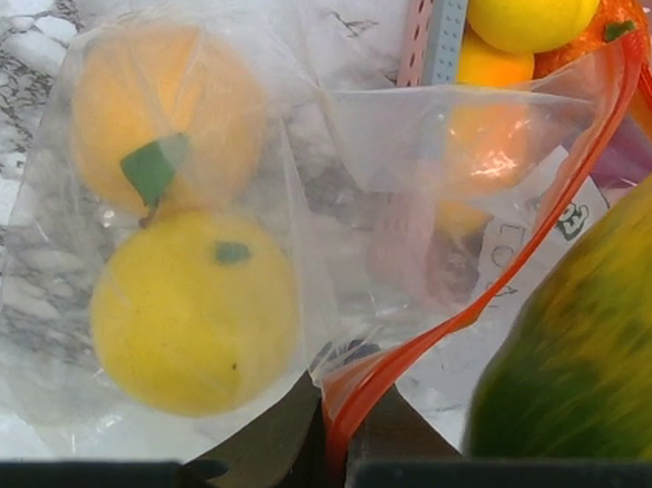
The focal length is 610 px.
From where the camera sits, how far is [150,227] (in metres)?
0.24

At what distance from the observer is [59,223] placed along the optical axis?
29.1cm

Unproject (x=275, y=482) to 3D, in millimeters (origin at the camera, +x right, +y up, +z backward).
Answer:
(-5, -26, -65)

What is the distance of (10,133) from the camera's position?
284 millimetres

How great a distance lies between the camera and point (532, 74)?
31.2cm

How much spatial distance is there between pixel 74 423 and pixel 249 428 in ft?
0.78

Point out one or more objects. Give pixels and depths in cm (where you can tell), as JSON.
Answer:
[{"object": "bag", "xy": [388, 164]}, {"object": "zipper strip", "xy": [546, 224]}, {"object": "yellow fruit", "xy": [195, 311], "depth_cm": 21.9}, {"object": "orange fruit", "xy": [164, 102], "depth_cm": 23.0}]

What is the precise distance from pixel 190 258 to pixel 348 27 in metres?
0.17

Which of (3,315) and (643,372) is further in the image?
(3,315)

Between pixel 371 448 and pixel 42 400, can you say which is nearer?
pixel 371 448

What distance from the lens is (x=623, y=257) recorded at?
0.10 metres

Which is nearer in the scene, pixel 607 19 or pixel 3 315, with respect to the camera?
pixel 3 315

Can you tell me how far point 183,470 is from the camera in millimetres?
35

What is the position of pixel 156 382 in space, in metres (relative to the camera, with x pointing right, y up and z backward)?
(-0.060, -0.049, -0.217)

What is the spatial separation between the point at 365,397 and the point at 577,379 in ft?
0.12

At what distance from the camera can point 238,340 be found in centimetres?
22.1

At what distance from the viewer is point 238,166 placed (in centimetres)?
25.6

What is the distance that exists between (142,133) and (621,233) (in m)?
0.18
